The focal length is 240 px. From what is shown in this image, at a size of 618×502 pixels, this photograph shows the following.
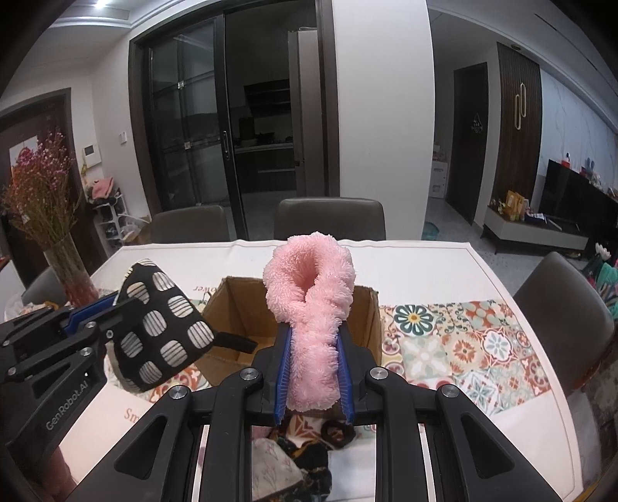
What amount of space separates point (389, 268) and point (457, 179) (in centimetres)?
313.2

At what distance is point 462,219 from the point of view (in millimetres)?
2661

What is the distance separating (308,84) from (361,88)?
0.388 meters

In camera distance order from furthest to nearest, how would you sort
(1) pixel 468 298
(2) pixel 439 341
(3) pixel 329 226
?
(3) pixel 329 226, (1) pixel 468 298, (2) pixel 439 341

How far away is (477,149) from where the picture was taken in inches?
84.60

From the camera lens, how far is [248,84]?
264.5 cm

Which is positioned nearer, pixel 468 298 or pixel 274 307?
pixel 274 307

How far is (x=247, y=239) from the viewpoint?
6.010 feet

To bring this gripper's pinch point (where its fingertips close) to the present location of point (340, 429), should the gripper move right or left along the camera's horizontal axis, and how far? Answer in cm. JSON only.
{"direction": "right", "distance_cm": 3.9}

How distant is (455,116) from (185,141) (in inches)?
138.79

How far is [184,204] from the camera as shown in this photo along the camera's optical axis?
1774mm

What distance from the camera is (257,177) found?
3.375 meters

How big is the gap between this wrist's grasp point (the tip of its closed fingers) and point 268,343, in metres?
0.318

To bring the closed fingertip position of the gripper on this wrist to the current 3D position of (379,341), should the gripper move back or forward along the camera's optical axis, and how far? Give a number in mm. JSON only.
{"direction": "forward", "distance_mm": 125}

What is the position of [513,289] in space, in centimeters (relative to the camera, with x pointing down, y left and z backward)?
(19.6, -173.6, -150.4)

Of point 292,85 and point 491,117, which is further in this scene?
point 491,117

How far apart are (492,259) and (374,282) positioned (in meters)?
2.089

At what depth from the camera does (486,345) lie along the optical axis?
1.248 ft

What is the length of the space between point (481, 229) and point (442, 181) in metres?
1.250

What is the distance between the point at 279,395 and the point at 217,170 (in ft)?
5.979

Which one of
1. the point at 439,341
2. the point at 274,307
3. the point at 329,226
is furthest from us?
the point at 329,226

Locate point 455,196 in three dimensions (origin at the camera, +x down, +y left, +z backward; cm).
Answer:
(-101.4, -208.5, -292.0)

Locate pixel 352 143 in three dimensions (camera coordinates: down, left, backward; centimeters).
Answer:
(-73.9, -24.1, -128.0)

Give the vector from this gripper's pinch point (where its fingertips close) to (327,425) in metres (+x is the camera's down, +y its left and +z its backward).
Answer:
(0.195, -0.020, -0.160)

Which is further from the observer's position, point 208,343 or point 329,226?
point 329,226

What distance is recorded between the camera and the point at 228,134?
1.380m

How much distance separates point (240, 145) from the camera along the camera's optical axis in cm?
330.0
